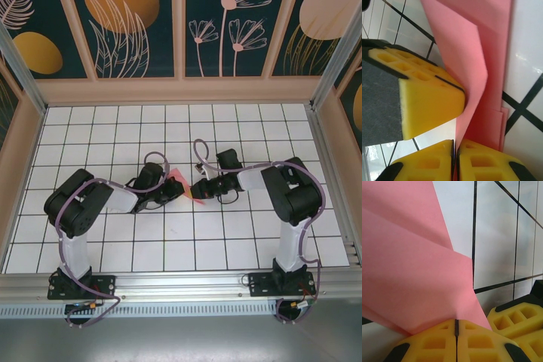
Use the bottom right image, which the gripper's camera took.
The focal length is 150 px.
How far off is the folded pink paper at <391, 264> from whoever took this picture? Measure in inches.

I'd estimate 2.5 inches.

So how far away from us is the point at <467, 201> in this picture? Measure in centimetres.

That's 10.7 centimetres.

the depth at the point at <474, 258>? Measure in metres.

I'd estimate 0.118 metres.

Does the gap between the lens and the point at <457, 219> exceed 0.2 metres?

No.

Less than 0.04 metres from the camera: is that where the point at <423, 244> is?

No.

